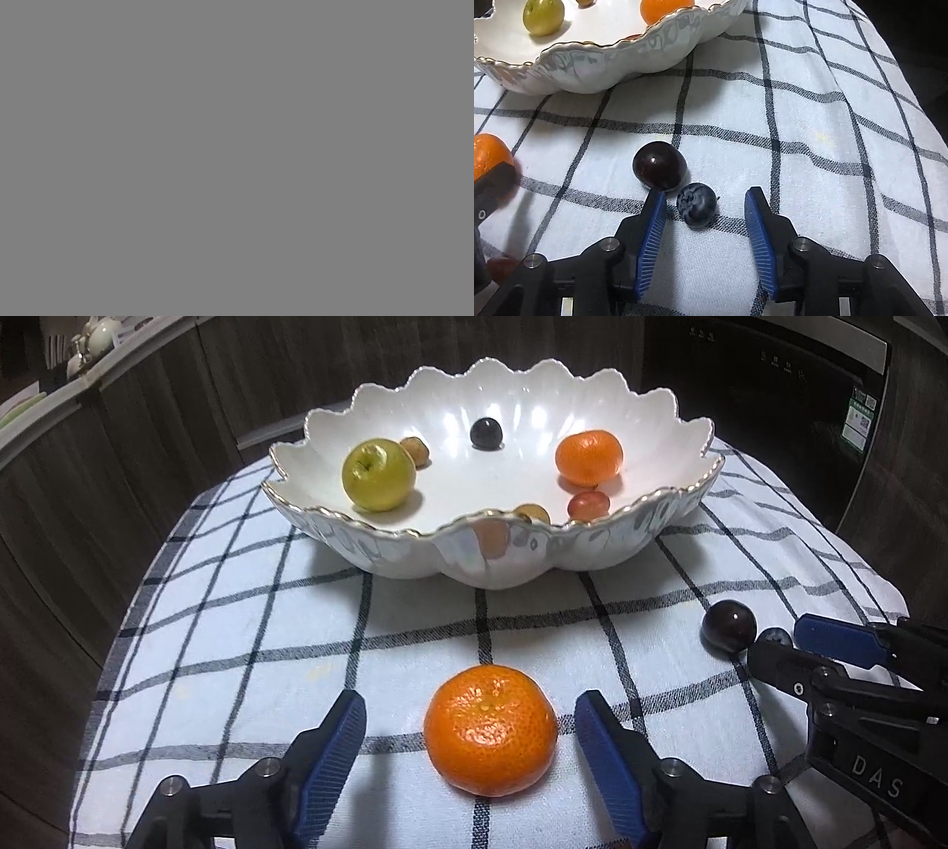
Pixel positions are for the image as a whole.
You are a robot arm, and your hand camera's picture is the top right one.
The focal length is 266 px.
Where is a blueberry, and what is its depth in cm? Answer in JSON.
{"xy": [696, 205], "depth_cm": 11.8}
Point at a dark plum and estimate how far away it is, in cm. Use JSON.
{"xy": [660, 163], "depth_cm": 12.8}
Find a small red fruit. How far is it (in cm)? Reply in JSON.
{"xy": [500, 267], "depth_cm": 9.1}
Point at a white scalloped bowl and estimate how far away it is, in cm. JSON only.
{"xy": [615, 66], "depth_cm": 14.0}
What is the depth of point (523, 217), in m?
0.13
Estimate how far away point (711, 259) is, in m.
0.11
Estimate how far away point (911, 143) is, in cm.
13.9
